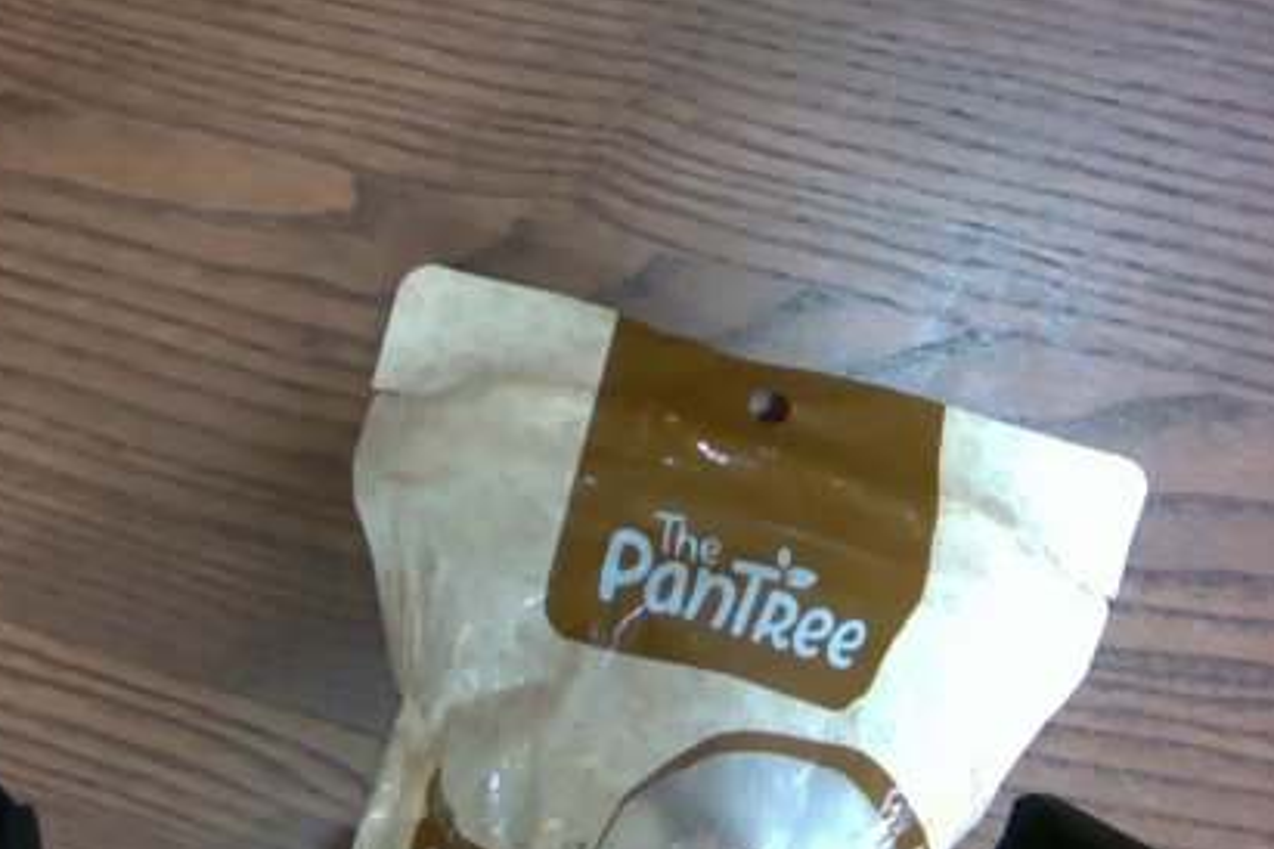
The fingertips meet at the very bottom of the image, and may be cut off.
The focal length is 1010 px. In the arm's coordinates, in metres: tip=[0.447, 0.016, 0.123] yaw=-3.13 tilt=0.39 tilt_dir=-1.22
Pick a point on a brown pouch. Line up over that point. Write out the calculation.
Brown pouch: pixel (751, 571)
Going straight down, the gripper lands at: (563, 631)
Offset right in the picture ≈ 0.033 m
Offset up in the picture ≈ 0.011 m
Picture right, in the arm's axes = (cos(yaw), sin(yaw)) = (cos(-3.13), sin(-3.13)) = (-1.000, -0.012)
Picture up, in the arm's axes = (-sin(yaw), cos(yaw)) = (0.012, -1.000)
Move = offset right × picture right + offset up × picture up = 0.033 × (-1.000, -0.012) + 0.011 × (0.012, -1.000) = (-0.033, -0.011) m
Target = tip + move = (0.447, 0.016) + (-0.033, -0.011) = (0.414, 0.005) m
Length of the move = √((-0.033)² + (-0.011)²) = 0.035 m
Lined up before the move (within 0.02 m)? 0.035 ≥ 0.02, so no
